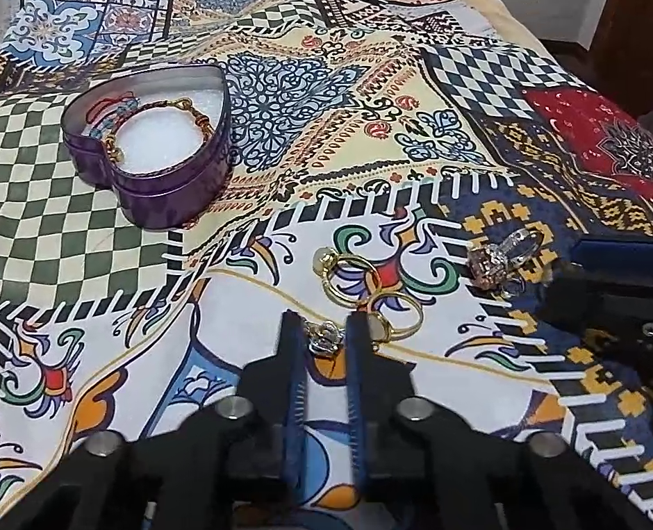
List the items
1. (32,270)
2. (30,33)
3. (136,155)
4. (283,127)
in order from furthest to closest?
(30,33)
(283,127)
(136,155)
(32,270)

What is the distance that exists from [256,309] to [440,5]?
1.963ft

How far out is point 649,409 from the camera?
0.302 ft

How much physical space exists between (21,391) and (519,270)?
0.201 meters

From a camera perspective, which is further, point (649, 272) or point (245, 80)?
point (245, 80)

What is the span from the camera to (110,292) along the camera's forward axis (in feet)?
0.568

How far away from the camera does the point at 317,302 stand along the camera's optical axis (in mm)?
141

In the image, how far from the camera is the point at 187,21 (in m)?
0.446

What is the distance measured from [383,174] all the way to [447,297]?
0.213ft

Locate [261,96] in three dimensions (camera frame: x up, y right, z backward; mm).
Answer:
(110, -43, -262)

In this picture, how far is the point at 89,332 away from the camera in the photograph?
158 mm

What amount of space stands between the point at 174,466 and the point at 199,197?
0.158 metres

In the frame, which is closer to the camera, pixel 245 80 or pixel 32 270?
pixel 32 270

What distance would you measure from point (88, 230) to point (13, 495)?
0.445ft

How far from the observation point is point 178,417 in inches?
4.44

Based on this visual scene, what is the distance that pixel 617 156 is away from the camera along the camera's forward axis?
26.1 centimetres

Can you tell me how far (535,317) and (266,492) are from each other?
106 millimetres

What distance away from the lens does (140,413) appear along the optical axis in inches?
4.66

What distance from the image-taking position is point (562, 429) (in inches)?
3.84

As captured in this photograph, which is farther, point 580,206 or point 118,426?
point 580,206

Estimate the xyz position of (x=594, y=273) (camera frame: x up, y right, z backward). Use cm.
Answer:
(-0.5, 8.4, -11.5)

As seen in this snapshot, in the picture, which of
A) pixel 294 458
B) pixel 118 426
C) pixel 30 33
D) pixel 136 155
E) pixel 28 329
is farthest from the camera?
pixel 30 33

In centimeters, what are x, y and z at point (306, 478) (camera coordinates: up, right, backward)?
(-5.3, -0.5, -9.7)
